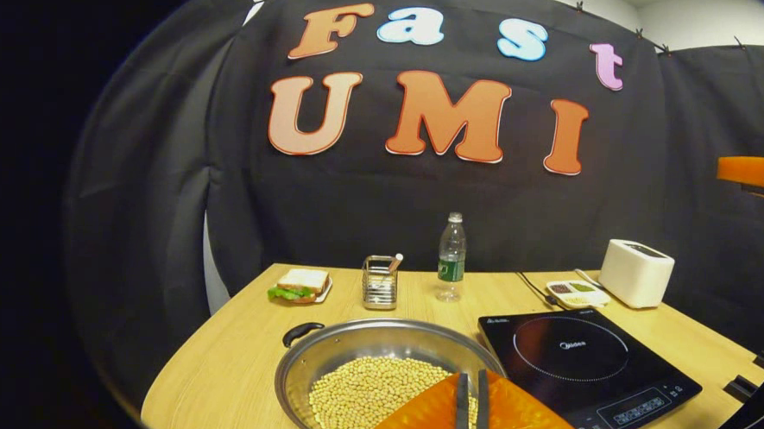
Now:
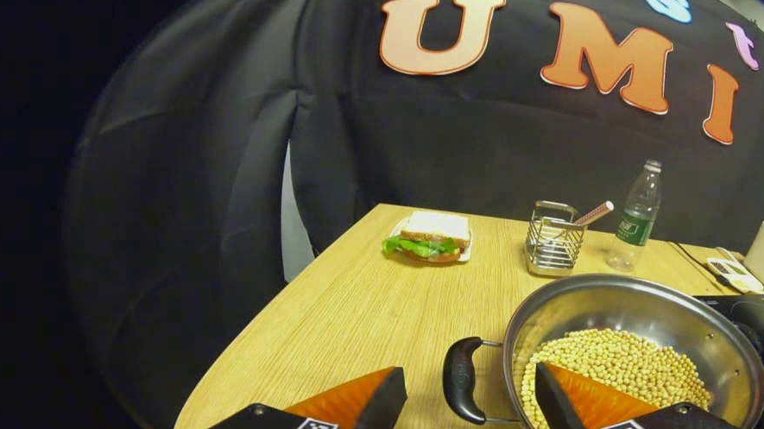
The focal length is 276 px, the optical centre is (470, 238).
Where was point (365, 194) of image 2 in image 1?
[267, 253]
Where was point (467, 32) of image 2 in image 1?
[330, 113]
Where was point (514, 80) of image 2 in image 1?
[367, 153]
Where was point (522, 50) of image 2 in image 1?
[373, 124]
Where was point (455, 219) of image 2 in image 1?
[316, 273]
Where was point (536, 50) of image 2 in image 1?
[384, 122]
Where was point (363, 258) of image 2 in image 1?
[254, 303]
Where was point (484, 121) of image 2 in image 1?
[345, 190]
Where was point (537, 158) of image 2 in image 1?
[388, 216]
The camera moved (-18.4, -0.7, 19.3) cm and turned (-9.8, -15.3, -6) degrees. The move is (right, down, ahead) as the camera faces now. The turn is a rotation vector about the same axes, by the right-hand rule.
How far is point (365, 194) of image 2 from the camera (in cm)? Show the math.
Same point in image 1: (267, 253)
Lens distortion: too large to triangulate
Depth ≈ 76.3 cm
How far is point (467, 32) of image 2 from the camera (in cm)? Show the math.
Same point in image 1: (330, 113)
Lens distortion: too large to triangulate
Depth ≈ 50.4 cm
